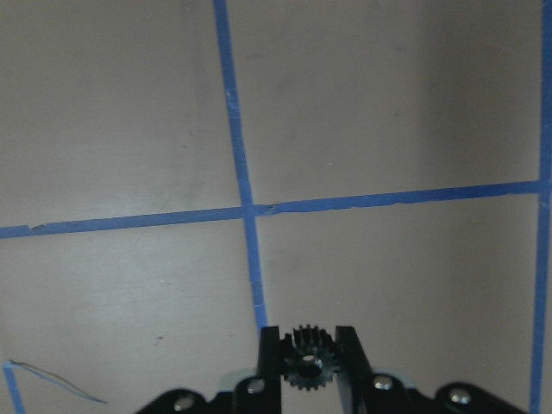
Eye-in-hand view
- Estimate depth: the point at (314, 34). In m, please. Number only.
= 0.299
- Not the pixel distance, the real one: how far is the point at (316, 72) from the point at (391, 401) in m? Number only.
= 0.252
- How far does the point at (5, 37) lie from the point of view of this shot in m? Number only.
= 0.308
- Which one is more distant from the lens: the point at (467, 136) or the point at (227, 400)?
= point at (467, 136)
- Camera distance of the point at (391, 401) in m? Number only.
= 0.105
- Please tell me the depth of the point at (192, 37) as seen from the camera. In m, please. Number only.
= 0.303
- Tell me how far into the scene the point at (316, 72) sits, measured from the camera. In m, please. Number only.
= 0.305
